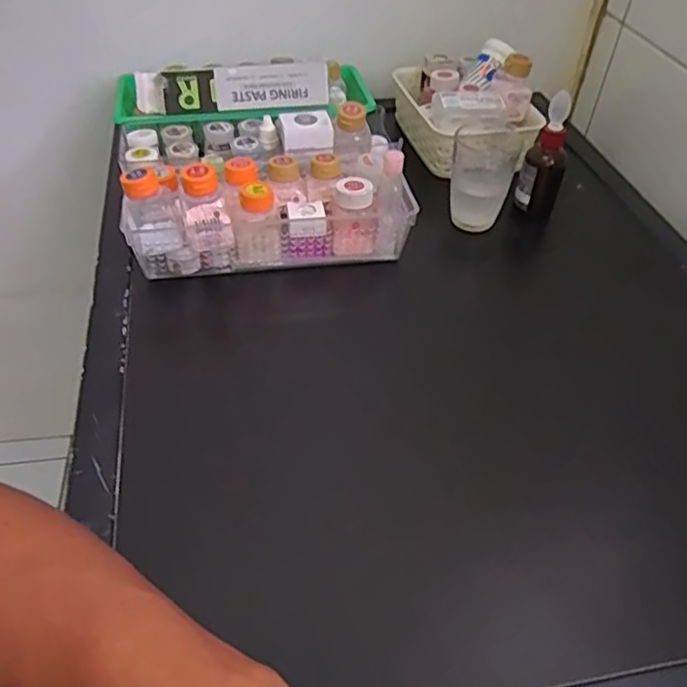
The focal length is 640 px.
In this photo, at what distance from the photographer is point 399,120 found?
0.804 meters

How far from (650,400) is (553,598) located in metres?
0.280

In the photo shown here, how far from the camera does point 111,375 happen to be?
1.612ft

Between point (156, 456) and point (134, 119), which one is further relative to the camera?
point (156, 456)

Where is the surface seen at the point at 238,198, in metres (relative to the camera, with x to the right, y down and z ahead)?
(-0.095, -0.131, 0.577)

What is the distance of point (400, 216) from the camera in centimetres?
60.0

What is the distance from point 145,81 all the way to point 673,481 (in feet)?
2.459

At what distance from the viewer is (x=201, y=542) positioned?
80.5 centimetres

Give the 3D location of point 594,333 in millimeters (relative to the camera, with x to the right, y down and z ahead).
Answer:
(287, -11, 733)

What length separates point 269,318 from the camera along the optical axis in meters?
0.663

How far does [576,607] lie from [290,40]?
2.525 ft

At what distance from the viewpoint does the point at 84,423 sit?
0.461 m

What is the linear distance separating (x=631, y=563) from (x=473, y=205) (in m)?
0.485

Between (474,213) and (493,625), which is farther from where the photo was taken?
(493,625)

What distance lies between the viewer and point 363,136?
653 mm

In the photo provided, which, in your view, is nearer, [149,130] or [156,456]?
[149,130]

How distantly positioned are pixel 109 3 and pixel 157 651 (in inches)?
17.98

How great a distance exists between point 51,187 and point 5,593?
2.240ft

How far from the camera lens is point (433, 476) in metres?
0.799

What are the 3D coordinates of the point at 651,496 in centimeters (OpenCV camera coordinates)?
(37.1, 18.4, 77.1)

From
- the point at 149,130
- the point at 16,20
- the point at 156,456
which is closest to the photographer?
the point at 16,20

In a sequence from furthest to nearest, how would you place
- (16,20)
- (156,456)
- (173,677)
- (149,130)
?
(156,456), (149,130), (16,20), (173,677)

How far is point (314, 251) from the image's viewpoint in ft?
1.945
